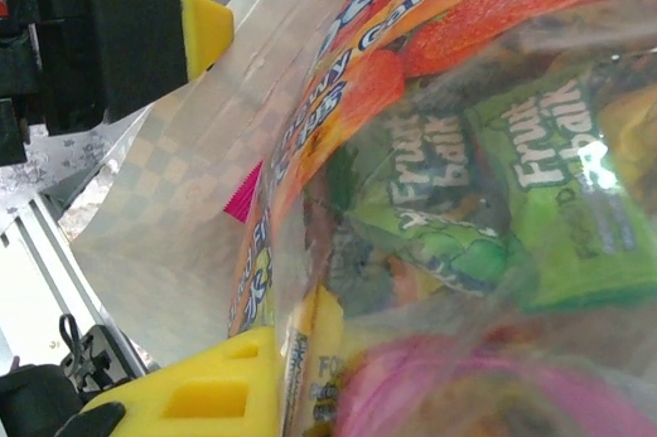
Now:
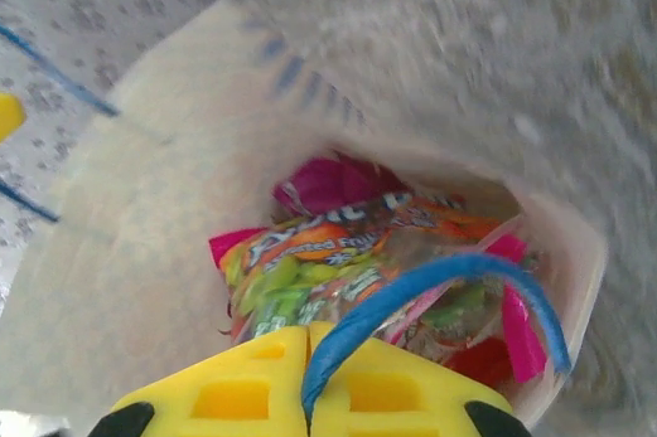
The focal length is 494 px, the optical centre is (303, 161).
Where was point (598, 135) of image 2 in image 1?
out of view
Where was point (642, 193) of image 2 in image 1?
out of view
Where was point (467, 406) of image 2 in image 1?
on the gripper
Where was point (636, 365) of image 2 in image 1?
out of view
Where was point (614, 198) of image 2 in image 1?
out of view
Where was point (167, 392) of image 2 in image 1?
on the gripper
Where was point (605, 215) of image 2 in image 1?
out of view
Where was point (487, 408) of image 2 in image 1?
on the gripper
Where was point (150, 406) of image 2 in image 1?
on the gripper
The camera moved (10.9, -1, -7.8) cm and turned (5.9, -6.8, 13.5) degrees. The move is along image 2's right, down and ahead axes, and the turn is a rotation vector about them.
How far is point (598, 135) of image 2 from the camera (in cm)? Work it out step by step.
In image 1: out of view, so can't triangulate
Depth ≈ 39.1 cm
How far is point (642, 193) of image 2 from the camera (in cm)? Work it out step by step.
In image 1: out of view, so can't triangulate
Depth ≈ 36.3 cm
